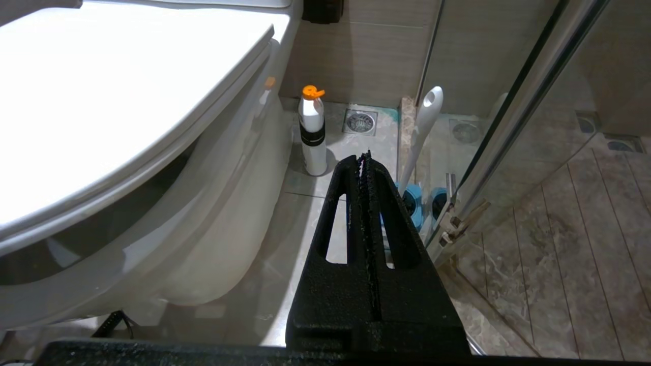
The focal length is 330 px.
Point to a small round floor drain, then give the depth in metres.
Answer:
(360,122), 0.967 metres

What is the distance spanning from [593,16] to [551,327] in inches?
25.28

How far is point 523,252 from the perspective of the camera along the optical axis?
719mm

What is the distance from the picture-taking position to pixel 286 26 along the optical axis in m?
0.562

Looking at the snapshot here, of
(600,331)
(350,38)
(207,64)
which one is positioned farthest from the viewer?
(350,38)

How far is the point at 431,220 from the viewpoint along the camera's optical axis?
0.548 metres

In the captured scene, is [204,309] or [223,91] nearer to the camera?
[223,91]

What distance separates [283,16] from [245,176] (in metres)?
0.297

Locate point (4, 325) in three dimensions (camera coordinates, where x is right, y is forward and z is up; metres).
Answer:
(-0.310, 0.311, -0.138)

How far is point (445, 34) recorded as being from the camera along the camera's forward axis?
0.701 meters

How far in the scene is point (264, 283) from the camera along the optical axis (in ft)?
2.387

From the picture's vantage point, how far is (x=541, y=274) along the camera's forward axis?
0.692 m

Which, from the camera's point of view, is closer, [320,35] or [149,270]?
[149,270]

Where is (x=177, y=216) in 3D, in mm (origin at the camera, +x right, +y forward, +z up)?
(-165, 359, -37)

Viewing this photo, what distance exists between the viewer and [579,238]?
0.745 metres

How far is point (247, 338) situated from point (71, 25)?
2.133 feet

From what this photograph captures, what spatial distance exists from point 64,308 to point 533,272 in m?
0.804

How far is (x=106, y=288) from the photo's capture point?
12.90 inches
